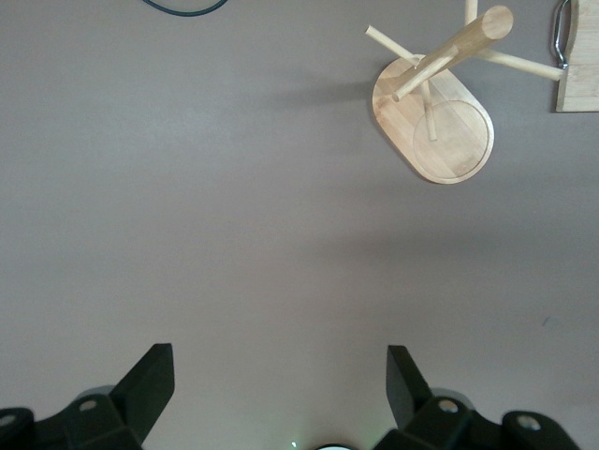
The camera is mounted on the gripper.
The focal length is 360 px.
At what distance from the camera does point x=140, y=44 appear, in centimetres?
55.1 cm
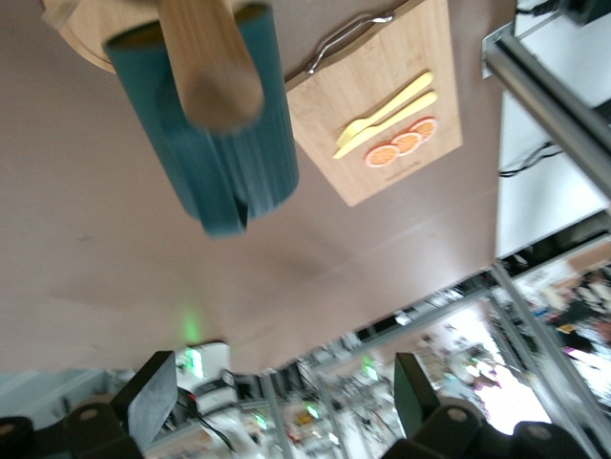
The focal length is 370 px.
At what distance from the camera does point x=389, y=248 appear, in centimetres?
102.7 cm
